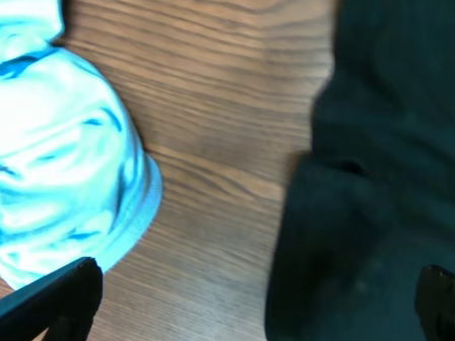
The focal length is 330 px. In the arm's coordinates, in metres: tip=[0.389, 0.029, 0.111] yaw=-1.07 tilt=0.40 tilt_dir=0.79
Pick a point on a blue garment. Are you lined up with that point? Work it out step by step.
Blue garment: pixel (49, 176)
Spot straight below the gripper: (282, 200)
Gap right in the picture ≈ -0.146 m
Gap up in the picture ≈ 0.015 m
Picture right, in the arm's axes = (cos(yaw), sin(yaw)) = (cos(-1.07), sin(-1.07)) = (0.480, -0.877)
Picture up, in the arm's axes = (-sin(yaw), cos(yaw)) = (0.877, 0.480)
Move = gap right * picture right + gap up * picture up = -0.146 * (0.480, -0.877) + 0.015 * (0.877, 0.480) = (-0.057, 0.135) m
New position = tip + move = (0.389, 0.029) + (-0.057, 0.135) = (0.332, 0.164) m
Distance to move = sqrt((-0.057)^2 + 0.135^2) = 0.147 m
Lined up (within 0.02 m)? 0.147 >= 0.02, so no
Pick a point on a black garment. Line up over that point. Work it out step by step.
Black garment: pixel (439, 180)
Spot straight below the gripper: (282, 200)
Gap right in the picture ≈ 0.094 m
Gap up in the picture ≈ 0.015 m
Picture right, in the arm's axes = (cos(yaw), sin(yaw)) = (cos(-1.07), sin(-1.07)) = (0.480, -0.877)
Picture up, in the arm's axes = (-sin(yaw), cos(yaw)) = (0.877, 0.480)
Move = gap right * picture right + gap up * picture up = 0.094 * (0.480, -0.877) + 0.015 * (0.877, 0.480) = (0.058, -0.075) m
New position = tip + move = (0.389, 0.029) + (0.058, -0.075) = (0.447, -0.046) m
Distance to move = sqrt(0.058^2 + (-0.075)^2) = 0.095 m
Lined up already (within 0.02 m)? 0.095 >= 0.02, so no
